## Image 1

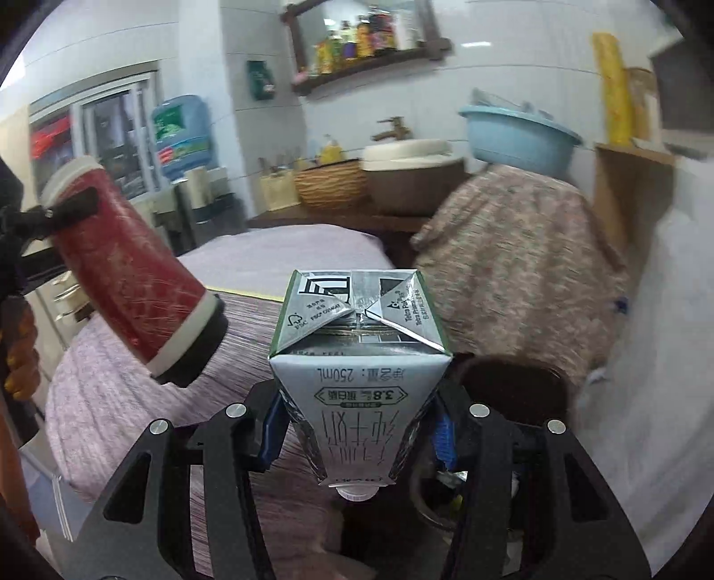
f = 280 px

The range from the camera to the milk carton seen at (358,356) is 7.3cm.
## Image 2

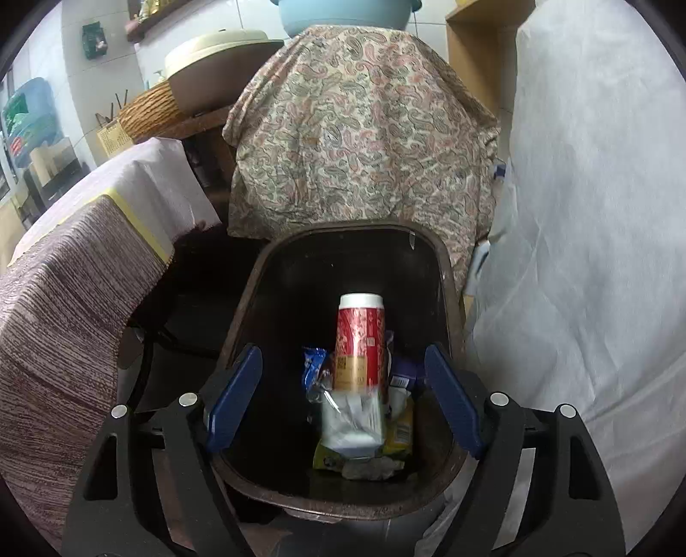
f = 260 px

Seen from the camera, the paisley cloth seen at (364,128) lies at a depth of 41.3cm.
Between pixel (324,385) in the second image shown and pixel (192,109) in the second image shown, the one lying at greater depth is pixel (192,109) in the second image shown.
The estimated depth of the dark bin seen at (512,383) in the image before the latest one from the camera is 41.0cm.
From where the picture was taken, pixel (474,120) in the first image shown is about 53.8cm away.
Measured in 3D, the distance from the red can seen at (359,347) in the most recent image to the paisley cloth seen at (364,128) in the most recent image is 36.2cm.
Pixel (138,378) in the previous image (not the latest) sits 27.4cm from the camera.
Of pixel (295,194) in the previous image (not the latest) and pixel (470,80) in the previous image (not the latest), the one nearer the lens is pixel (470,80) in the previous image (not the latest).
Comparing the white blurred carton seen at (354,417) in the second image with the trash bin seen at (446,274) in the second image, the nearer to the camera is the trash bin.
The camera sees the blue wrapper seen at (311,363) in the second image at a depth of 36.3cm.
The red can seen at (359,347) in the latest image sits 33.1cm from the camera.
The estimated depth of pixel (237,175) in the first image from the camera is 104.6cm.
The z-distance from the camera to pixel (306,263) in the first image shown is 49.5cm.
